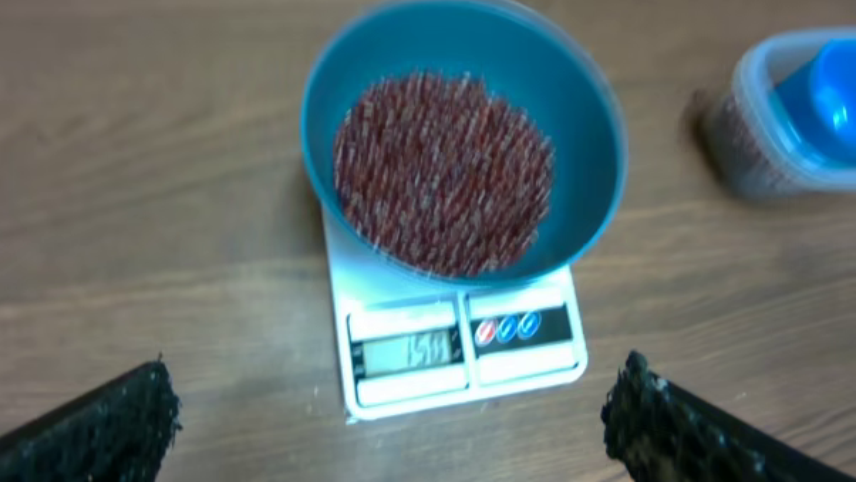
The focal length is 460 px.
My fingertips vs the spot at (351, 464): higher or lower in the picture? higher
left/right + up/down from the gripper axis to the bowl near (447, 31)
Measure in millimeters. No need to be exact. right: 27 millimetres, up: 56 millimetres
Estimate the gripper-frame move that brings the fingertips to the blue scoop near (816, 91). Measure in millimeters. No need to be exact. right: 290 millimetres, up: 17 millimetres, forward: 259 millimetres
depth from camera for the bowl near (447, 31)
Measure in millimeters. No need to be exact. ~276 millimetres
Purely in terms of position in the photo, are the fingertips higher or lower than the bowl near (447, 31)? lower
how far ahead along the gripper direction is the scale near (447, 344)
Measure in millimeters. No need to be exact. ~150 millimetres
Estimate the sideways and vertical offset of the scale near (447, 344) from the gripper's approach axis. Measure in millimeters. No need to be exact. right: 27 millimetres, down: 115 millimetres
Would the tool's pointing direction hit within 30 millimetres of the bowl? no
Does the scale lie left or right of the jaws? right
